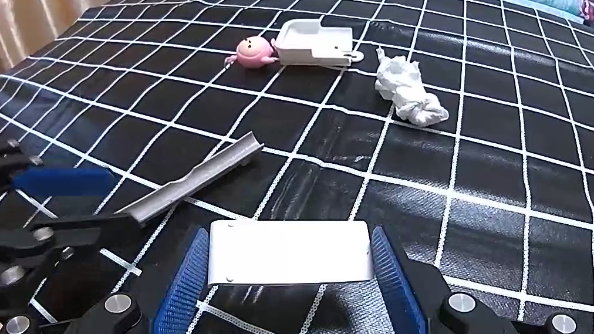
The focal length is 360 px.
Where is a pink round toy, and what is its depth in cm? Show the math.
Pixel: (253, 54)
Edge pixels: (225, 62), (272, 46)
Size in the image = √((272 - 225)² + (62 - 46)²) = 50 px
Actual size ≈ 4.0 cm
Distance = focal length × actual size / size in the image = 360 × 4.0 / 50 = 28.8 cm
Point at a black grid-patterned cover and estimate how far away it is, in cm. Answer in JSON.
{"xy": [576, 181], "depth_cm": 18.0}
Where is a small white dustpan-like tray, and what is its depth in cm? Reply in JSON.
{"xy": [305, 43], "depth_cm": 27.4}
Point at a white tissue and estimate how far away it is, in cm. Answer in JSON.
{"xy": [400, 85], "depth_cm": 22.5}
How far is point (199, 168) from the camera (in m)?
0.203
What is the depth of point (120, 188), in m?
0.206
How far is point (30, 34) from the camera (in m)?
1.065
